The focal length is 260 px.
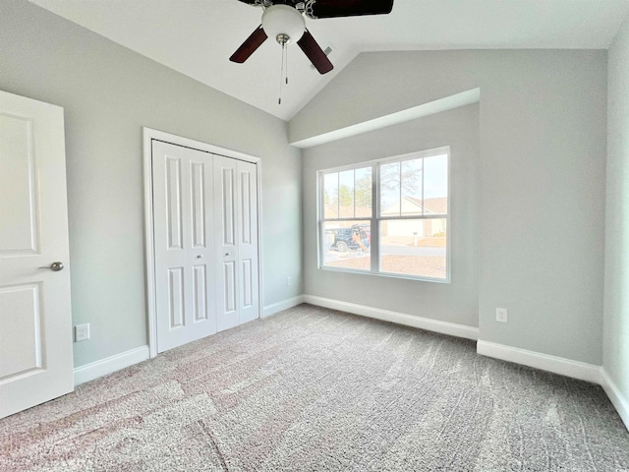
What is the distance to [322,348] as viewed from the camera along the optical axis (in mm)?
2621

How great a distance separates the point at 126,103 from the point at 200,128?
675 mm

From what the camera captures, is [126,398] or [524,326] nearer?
[126,398]

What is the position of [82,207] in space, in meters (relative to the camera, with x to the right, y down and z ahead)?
(-1.85, -0.22, 2.10)

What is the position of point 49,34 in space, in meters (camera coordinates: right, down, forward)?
(-1.95, -1.48, 1.93)

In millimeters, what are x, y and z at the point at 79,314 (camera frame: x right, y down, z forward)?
(-1865, 619, 2082)

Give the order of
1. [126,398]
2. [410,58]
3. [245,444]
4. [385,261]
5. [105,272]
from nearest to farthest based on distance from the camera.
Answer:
[245,444] < [126,398] < [105,272] < [410,58] < [385,261]

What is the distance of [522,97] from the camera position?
2205 millimetres

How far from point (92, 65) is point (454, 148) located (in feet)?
11.1

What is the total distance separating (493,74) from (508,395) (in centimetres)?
260

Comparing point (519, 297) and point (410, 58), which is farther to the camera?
point (410, 58)

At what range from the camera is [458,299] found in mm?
2840

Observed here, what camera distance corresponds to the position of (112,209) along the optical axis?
226 cm

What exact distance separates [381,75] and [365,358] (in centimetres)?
298

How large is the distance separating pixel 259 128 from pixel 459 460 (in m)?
3.67

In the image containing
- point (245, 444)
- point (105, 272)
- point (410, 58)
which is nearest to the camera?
point (245, 444)

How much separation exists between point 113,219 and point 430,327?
338cm

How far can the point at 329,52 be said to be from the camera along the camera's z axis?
2926 millimetres

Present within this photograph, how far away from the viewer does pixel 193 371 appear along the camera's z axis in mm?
2238

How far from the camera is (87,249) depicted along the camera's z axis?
2129mm

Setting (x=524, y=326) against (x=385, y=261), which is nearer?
(x=524, y=326)

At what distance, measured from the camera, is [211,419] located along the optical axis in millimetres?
1661

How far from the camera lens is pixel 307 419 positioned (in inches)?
64.7
